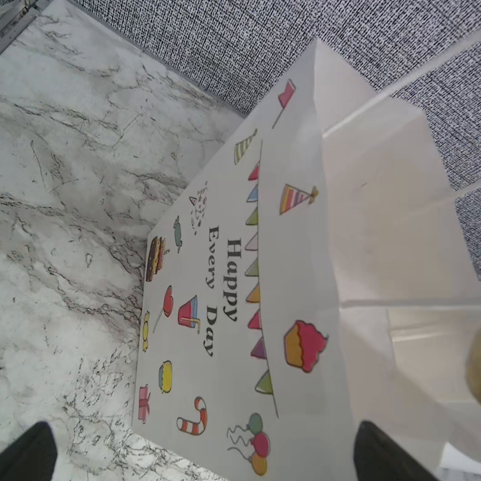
Tool tip moves 7.1 centimeters along its heading. Still short of the white paper bag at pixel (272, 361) afterwards?
Options: Yes | No
No
Relative to where the hand is now, is the white paper bag left or right?
Options: left | right
right
